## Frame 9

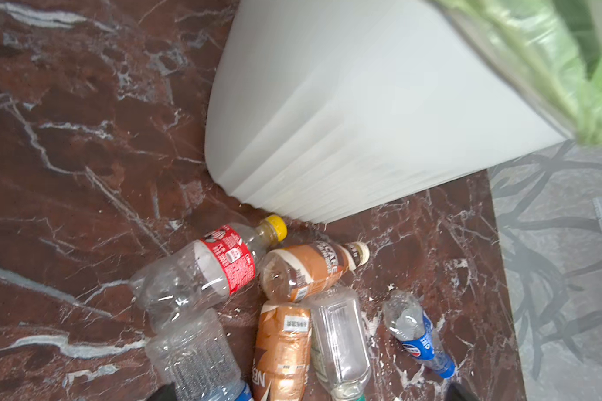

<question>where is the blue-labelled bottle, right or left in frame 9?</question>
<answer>right</answer>
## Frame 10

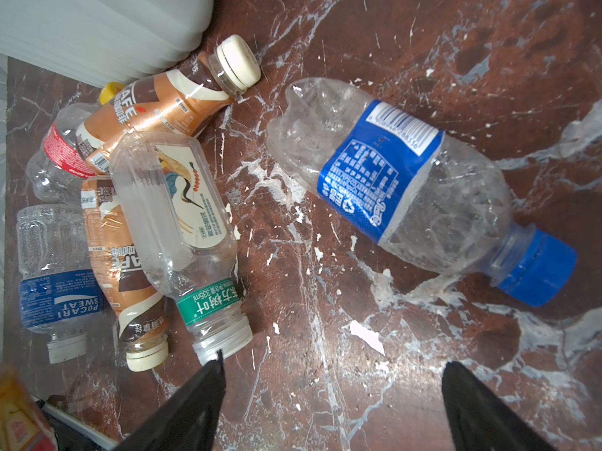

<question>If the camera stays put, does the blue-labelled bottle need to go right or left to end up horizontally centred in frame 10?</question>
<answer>left</answer>
